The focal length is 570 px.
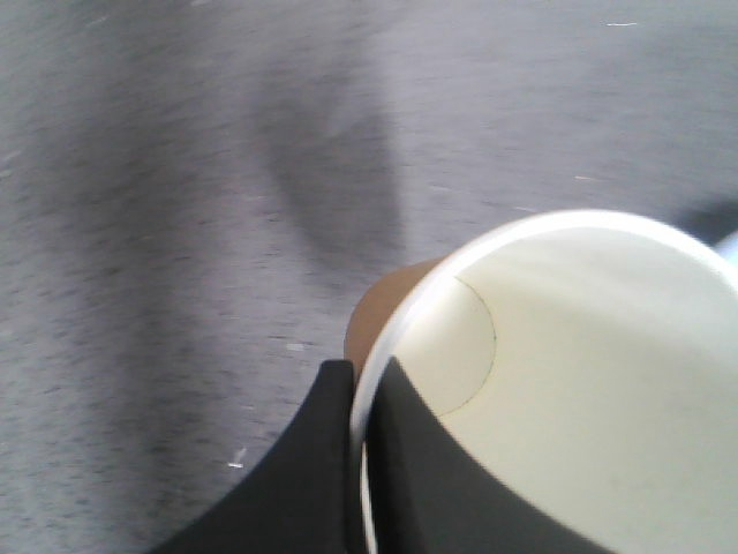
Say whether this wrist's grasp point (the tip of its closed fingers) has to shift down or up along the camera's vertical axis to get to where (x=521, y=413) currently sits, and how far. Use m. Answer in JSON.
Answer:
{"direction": "down", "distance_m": 0.019}

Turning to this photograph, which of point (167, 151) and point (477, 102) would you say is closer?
point (167, 151)

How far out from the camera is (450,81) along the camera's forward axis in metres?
0.331

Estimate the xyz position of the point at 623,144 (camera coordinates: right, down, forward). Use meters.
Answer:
(0.156, -0.064, 0.346)

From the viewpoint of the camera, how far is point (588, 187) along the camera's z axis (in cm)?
33.7

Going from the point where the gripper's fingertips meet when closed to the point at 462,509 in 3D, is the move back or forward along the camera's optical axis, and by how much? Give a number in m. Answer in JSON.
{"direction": "back", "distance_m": 0.053}

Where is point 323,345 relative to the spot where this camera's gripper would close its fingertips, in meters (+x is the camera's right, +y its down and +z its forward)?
(-0.020, 0.017, 0.167)

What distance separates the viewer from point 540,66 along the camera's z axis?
13.54 inches

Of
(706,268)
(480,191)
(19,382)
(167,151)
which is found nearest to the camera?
(706,268)

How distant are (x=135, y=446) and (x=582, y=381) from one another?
204 mm

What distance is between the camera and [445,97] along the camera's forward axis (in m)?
0.329

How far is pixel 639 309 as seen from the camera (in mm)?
134

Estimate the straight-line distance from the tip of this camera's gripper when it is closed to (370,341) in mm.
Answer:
15

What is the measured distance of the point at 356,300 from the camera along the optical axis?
296mm

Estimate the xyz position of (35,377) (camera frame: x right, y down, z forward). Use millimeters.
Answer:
(-150, 57, 262)

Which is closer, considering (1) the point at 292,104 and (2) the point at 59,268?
(2) the point at 59,268

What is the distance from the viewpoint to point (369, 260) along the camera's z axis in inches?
11.90

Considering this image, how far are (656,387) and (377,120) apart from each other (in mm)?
218

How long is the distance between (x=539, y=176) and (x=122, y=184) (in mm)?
226

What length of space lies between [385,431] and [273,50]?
0.878ft

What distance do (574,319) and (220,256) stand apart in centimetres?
18.4

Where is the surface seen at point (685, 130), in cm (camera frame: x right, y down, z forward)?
(19.8, -7.4, 35.5)

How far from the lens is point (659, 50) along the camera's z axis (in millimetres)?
362

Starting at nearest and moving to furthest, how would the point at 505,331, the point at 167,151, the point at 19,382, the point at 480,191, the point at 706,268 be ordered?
the point at 706,268
the point at 505,331
the point at 19,382
the point at 167,151
the point at 480,191

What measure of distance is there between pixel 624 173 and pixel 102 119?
29.2 centimetres

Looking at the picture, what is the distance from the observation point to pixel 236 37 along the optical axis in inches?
12.16

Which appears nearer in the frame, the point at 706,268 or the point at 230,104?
the point at 706,268
